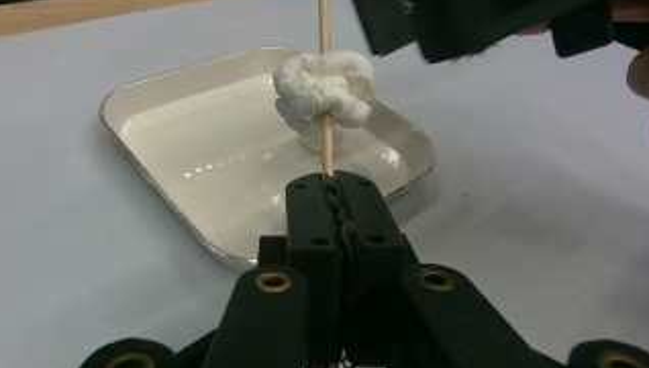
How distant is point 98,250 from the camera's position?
19.2cm

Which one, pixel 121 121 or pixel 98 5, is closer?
pixel 121 121

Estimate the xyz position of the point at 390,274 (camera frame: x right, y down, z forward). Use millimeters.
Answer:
(11, 16, 79)

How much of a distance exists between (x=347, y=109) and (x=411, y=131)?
134 mm

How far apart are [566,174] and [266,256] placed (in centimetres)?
27.3

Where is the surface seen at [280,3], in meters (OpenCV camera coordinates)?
(-0.042, -0.169, 0.418)

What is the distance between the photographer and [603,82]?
0.41 m

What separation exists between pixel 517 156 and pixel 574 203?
4.6 centimetres

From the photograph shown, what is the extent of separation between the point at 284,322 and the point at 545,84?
0.39m

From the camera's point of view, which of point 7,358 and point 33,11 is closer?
point 7,358

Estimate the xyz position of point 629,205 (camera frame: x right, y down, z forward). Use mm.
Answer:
(187, 13, 289)

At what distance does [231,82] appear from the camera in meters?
0.30

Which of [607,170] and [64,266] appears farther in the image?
[607,170]

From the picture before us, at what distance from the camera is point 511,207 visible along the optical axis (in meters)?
0.27

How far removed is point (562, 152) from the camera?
318mm

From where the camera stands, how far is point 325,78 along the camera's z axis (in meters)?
0.15

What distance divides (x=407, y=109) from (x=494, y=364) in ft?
0.92

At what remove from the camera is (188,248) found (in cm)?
20.2

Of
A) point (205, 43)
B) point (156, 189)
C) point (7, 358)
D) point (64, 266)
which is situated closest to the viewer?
point (7, 358)

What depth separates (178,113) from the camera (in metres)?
0.27

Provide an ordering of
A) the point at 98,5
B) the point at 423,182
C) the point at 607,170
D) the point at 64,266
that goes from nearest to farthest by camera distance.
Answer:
the point at 64,266, the point at 423,182, the point at 607,170, the point at 98,5

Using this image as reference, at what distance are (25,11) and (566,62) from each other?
491 mm

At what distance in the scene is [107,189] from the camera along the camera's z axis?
218mm
